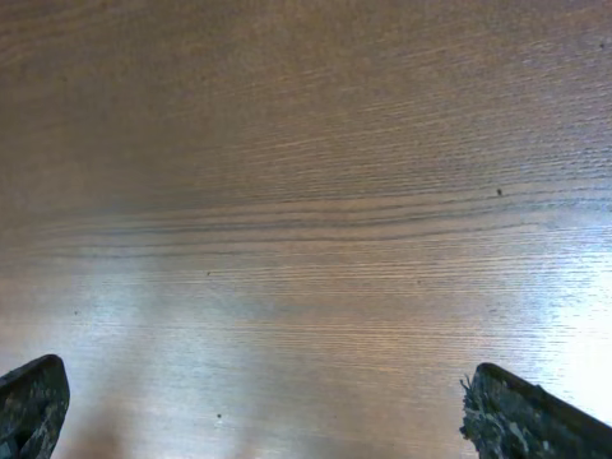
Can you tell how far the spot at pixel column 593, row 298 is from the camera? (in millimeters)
250 millimeters.
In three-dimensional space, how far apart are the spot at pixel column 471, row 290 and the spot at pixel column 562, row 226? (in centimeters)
6.2 centimeters.
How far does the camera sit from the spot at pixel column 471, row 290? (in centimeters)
26.6 centimeters.
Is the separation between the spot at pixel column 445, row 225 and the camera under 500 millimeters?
Yes.
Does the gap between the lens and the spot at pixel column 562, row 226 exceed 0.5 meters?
No.
